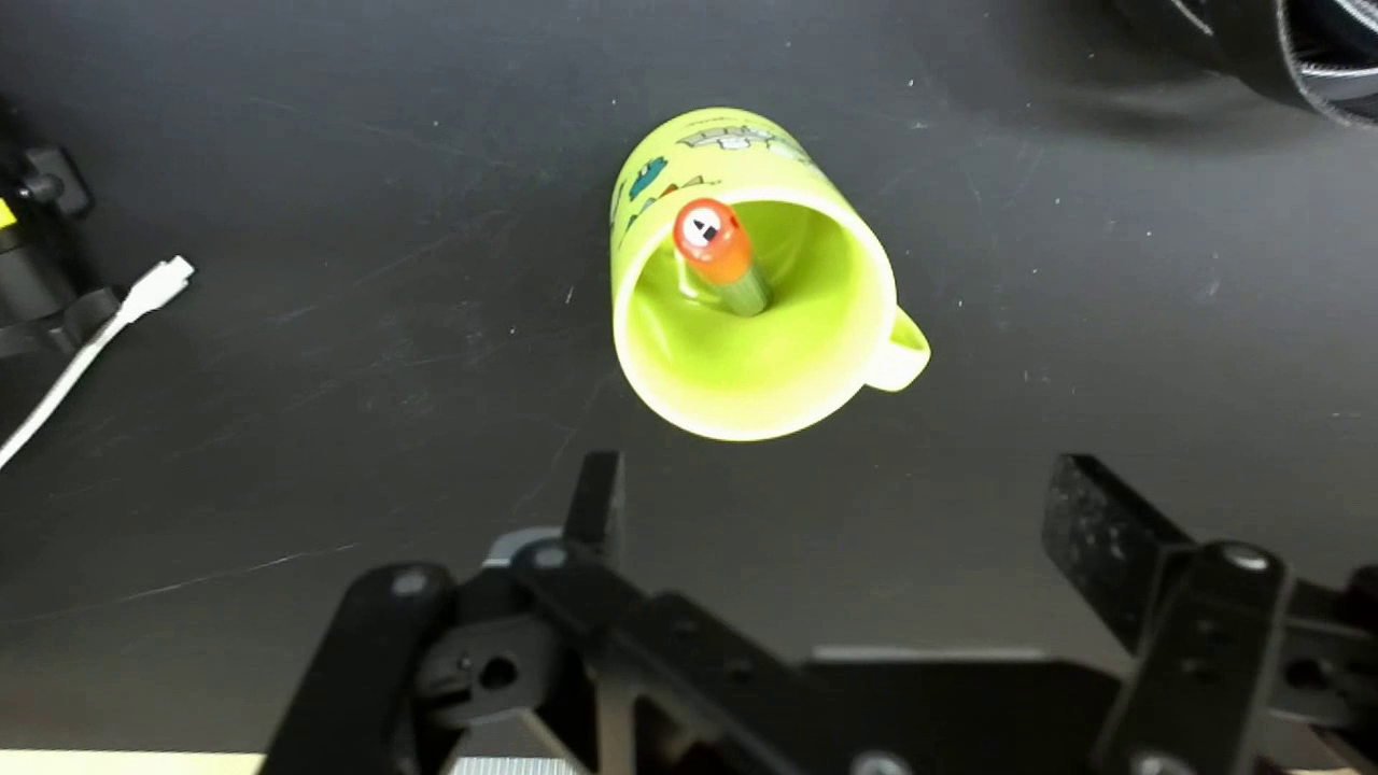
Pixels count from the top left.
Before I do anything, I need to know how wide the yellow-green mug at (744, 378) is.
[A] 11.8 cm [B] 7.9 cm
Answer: [B]
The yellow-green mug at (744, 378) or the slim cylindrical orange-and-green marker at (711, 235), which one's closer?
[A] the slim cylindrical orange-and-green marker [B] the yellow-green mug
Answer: [A]
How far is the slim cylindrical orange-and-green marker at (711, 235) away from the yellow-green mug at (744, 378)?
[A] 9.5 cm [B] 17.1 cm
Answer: [A]
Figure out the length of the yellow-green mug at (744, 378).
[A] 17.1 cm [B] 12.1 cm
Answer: [B]
